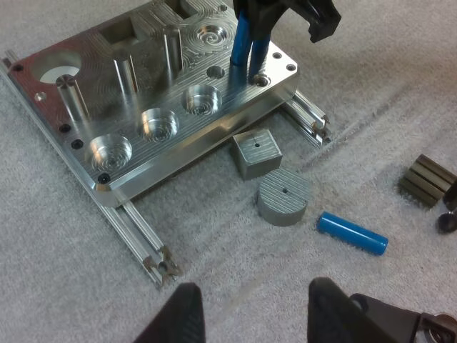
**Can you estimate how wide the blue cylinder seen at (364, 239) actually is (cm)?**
About 1.7 centimetres

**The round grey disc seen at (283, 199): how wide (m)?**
About 0.044 metres

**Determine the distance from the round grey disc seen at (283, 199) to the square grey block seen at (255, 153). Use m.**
About 0.054 metres

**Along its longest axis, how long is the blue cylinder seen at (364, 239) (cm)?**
About 6.2 centimetres

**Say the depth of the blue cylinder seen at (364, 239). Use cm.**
About 38.7 centimetres

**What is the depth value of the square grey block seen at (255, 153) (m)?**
About 0.416 metres

